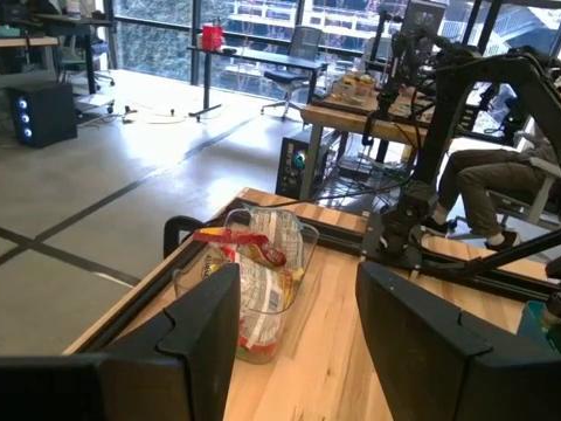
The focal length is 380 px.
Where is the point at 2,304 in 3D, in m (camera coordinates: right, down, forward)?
(-1.259, 0.427, 1.661)

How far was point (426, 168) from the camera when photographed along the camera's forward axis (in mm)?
710

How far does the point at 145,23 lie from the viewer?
508.0 centimetres

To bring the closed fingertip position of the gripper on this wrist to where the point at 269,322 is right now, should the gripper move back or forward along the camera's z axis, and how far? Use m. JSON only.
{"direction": "forward", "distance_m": 0.412}

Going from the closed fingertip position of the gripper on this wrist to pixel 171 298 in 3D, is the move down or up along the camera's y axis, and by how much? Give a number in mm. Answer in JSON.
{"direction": "down", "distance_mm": 126}

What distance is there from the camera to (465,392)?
59 mm

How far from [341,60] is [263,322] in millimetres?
4592

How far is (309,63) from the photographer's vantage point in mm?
4369

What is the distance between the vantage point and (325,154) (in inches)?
104.05

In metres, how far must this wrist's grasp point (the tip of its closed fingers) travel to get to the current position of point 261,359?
0.459

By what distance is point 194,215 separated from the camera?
2.595 meters

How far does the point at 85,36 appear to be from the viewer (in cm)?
412.6

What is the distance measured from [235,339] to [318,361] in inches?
19.52

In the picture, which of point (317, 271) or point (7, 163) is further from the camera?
point (7, 163)

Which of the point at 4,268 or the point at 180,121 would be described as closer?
the point at 4,268

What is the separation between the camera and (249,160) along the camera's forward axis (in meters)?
3.608

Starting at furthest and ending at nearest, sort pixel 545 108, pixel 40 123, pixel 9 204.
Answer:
pixel 40 123 → pixel 9 204 → pixel 545 108

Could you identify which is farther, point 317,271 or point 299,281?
point 317,271

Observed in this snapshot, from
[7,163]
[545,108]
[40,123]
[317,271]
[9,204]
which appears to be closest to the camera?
[545,108]

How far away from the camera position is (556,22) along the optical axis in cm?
369.4

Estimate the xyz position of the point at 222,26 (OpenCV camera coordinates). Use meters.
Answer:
(-0.743, -2.357, 4.830)

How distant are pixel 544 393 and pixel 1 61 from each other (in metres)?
4.162

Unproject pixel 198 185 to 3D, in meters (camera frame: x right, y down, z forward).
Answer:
(-0.661, -0.201, 3.020)

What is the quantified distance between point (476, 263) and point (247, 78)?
4830 millimetres

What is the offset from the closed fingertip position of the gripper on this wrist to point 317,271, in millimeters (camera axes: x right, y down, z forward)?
(65, 100, 636)

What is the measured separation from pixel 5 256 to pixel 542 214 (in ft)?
9.258

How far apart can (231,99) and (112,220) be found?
3292 mm
